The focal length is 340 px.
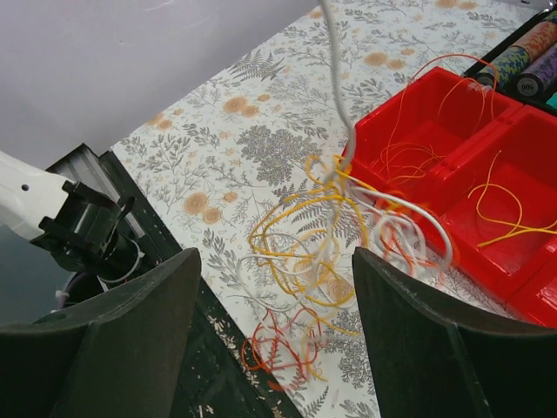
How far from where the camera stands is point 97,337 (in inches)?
2.63

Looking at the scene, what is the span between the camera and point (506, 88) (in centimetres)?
46.3

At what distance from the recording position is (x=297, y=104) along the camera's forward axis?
23.17 inches

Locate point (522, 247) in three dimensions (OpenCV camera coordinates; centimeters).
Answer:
(26.2, 3.7, 36.4)

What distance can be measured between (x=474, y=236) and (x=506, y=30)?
16.08 inches

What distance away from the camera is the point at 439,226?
13.84 inches

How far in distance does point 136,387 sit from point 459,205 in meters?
0.413

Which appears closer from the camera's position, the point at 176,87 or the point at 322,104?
the point at 322,104

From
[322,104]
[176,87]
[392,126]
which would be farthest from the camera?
[176,87]

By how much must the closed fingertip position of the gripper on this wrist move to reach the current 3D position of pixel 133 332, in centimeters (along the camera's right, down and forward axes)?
(-3.4, 1.0, -6.6)

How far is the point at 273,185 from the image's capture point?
0.499 metres

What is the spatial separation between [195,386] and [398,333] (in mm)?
343

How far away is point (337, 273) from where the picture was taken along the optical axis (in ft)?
1.320

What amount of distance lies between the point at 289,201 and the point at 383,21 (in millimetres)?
449

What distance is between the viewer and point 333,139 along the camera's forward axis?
1.711 ft

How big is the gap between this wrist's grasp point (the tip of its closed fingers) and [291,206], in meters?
0.323

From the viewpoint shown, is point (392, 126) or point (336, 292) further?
point (392, 126)

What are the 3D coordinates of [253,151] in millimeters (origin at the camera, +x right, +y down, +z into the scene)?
(-40, -99, 550)

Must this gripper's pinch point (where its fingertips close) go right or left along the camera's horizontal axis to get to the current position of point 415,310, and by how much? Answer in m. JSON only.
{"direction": "right", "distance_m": 0.035}

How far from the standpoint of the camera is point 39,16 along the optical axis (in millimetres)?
520

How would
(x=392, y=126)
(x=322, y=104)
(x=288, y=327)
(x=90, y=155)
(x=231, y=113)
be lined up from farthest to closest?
(x=90, y=155) → (x=231, y=113) → (x=322, y=104) → (x=392, y=126) → (x=288, y=327)

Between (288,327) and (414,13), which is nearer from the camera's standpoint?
(288,327)

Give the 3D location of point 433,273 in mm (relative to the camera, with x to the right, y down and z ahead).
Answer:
(171, 67, 376)

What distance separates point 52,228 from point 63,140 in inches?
14.86

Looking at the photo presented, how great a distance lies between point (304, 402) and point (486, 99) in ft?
1.289

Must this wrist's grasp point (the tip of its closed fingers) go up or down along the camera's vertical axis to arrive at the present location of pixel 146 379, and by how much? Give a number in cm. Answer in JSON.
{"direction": "down", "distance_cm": 2.6}

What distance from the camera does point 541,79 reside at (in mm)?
434
